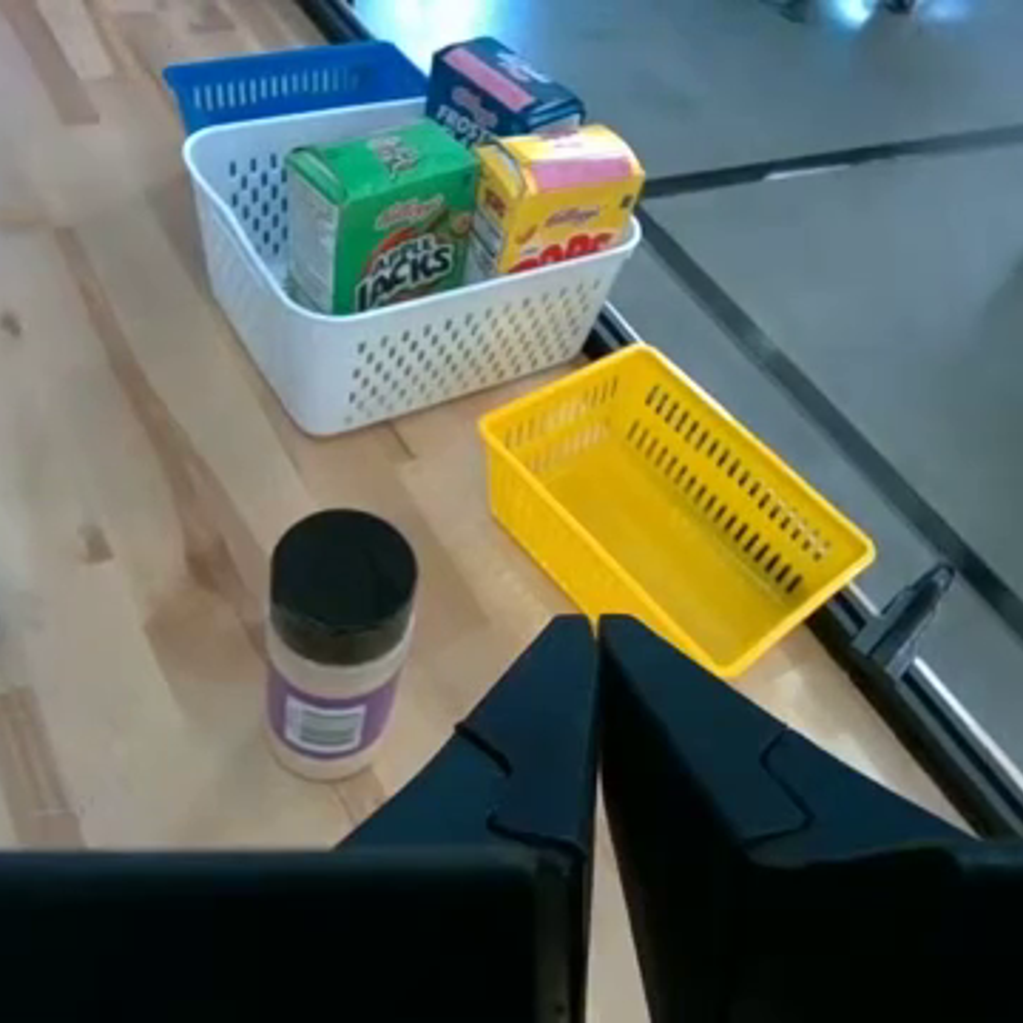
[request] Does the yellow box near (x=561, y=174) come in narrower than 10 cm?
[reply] yes
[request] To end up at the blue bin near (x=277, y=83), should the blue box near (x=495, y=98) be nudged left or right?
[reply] left
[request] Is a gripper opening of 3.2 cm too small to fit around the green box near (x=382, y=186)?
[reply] yes
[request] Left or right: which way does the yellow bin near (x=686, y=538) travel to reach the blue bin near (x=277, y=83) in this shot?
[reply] left
